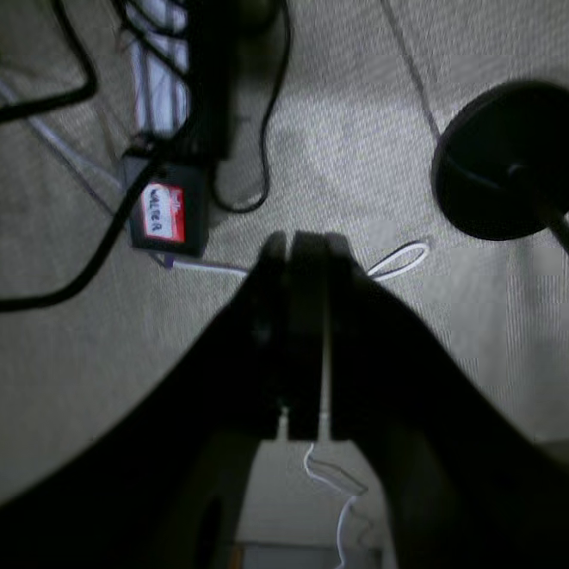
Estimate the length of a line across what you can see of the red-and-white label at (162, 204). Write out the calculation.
Real size ≈ 6.8 cm
Endpoints: (161, 184), (164, 239)
Size in pixels = √((164 − 161)² + (239 − 184)²) = 55 px
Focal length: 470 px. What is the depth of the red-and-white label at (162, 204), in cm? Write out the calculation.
Depth = focal length × real size / size in pixels = 470 × 6.8 / 55 = 58.1 cm
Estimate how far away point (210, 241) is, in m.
0.705
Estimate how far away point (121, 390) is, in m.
0.930
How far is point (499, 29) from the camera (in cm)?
52.2
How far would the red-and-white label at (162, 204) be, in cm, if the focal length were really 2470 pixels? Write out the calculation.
Depth = focal length × real size / size in pixels = 2470 × 6.8 / 55 = 305.4 cm
